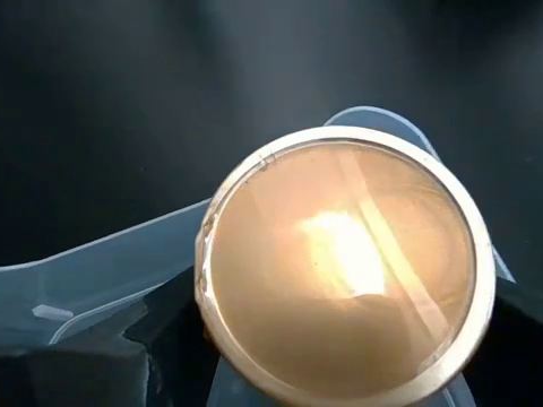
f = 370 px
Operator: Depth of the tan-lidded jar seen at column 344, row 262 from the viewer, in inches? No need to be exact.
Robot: 3 in
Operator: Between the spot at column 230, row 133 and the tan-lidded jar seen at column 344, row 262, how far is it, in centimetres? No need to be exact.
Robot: 17 cm
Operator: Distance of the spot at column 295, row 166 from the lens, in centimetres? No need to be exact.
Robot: 8 cm
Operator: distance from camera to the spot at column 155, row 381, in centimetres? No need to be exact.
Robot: 7 cm
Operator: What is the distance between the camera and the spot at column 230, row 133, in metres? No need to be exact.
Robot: 0.23 m
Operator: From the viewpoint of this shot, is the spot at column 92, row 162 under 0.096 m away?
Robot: no
